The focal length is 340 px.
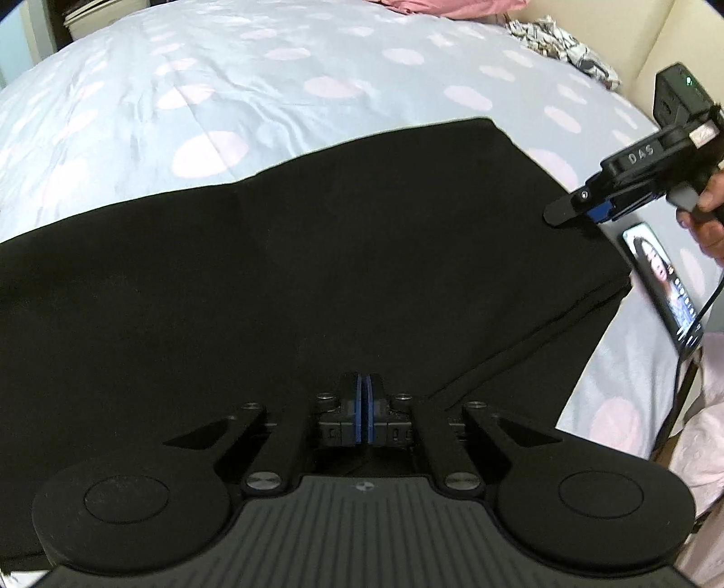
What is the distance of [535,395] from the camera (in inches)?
6.62

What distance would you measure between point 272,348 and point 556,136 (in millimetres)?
434

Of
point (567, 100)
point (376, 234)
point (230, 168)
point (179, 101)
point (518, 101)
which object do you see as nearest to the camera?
point (376, 234)

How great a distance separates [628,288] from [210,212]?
32.5 centimetres

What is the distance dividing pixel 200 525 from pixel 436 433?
0.059 meters

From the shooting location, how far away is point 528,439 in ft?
0.252

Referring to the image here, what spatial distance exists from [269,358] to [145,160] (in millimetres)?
237

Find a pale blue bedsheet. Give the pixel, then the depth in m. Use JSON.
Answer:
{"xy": [226, 91], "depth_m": 0.313}

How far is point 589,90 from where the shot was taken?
1.764ft

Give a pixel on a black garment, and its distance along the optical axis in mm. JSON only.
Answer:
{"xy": [317, 272], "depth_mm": 182}

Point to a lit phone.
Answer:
[661, 281]

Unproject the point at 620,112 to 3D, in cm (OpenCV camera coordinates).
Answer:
(58.5, -43.7, 51.3)

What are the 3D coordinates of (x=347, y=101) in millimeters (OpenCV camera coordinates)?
(-19, -218, 319)

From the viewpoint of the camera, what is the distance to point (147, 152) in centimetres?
24.9

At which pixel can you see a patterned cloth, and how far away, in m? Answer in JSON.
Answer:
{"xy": [561, 45], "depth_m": 0.605}

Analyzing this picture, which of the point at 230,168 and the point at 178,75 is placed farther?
the point at 178,75

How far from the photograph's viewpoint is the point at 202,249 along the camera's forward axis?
0.187 meters

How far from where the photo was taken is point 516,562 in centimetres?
3.7

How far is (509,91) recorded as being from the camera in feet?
1.338

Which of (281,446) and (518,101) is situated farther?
(518,101)

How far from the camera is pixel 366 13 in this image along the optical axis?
562 mm
